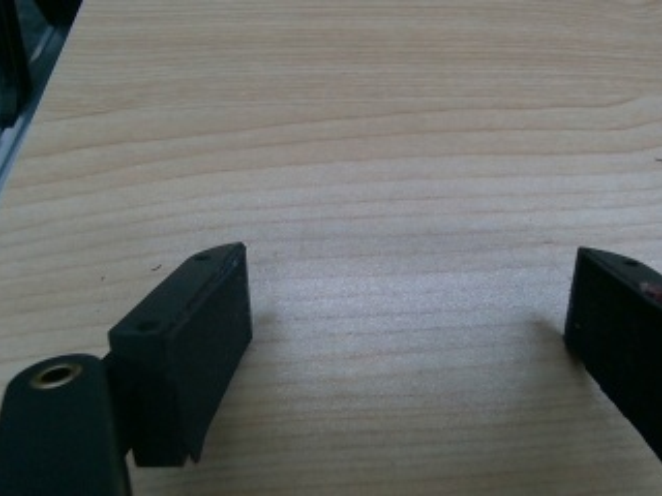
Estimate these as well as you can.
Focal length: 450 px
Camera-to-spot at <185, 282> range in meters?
0.076
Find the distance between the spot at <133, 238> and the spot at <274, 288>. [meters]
0.040
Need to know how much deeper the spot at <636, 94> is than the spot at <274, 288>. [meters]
0.023
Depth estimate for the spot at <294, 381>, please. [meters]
0.100
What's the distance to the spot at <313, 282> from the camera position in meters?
0.111
